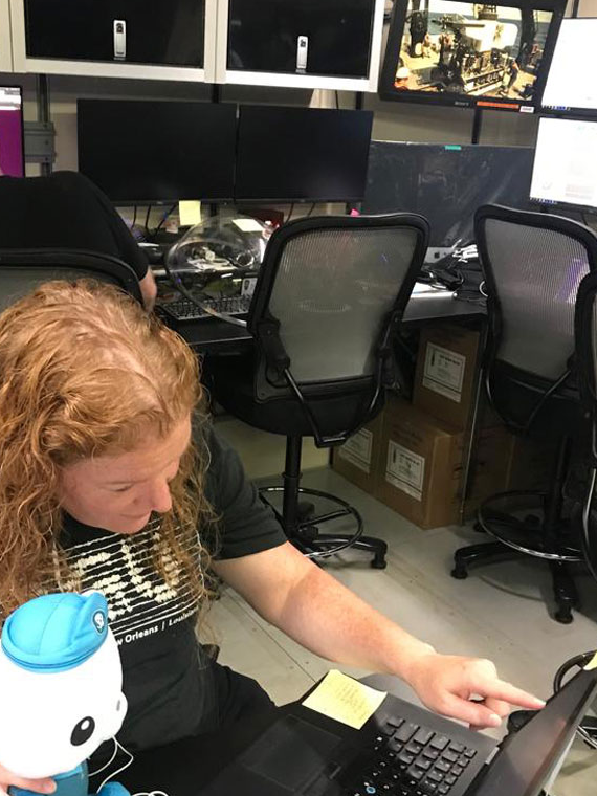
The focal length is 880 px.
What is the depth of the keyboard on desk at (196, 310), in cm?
252.3
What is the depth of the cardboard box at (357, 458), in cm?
330.1
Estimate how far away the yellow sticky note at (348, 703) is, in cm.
102.6
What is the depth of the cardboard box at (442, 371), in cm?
298.6
